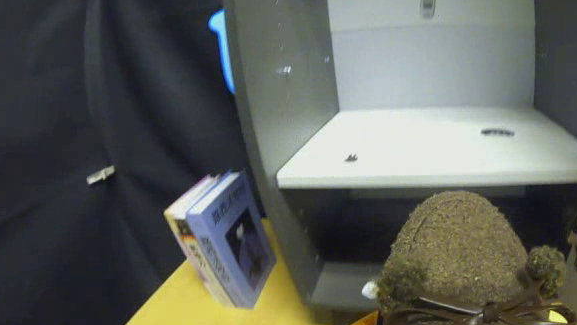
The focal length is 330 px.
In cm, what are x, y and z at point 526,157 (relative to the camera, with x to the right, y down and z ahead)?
(23.3, -0.9, 26.3)

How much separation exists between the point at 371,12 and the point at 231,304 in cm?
64.6

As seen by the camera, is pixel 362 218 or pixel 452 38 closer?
pixel 452 38

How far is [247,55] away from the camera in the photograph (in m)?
0.304

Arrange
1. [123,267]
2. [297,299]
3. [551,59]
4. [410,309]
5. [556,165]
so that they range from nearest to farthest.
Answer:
[410,309]
[556,165]
[551,59]
[297,299]
[123,267]

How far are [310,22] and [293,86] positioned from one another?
0.131m

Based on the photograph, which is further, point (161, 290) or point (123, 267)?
point (123, 267)

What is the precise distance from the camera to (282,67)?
0.370 meters

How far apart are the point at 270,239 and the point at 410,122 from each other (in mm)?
443

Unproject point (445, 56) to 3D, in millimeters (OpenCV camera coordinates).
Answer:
(241, -204, 464)

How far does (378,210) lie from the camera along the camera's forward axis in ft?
1.892

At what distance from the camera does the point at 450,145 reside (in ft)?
1.080

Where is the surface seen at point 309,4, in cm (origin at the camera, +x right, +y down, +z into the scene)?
(1.2, -26.3, 43.1)

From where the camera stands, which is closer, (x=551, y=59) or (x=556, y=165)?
(x=556, y=165)

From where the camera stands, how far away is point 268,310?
55.2 cm

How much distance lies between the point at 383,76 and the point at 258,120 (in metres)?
0.295

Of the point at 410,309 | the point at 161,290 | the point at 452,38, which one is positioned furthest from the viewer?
the point at 161,290

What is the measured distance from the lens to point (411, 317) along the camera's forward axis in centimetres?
10.7

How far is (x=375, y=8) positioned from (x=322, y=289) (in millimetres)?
504

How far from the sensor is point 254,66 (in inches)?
12.41

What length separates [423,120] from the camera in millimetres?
438

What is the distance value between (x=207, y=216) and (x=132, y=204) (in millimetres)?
651

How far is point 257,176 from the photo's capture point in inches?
13.34
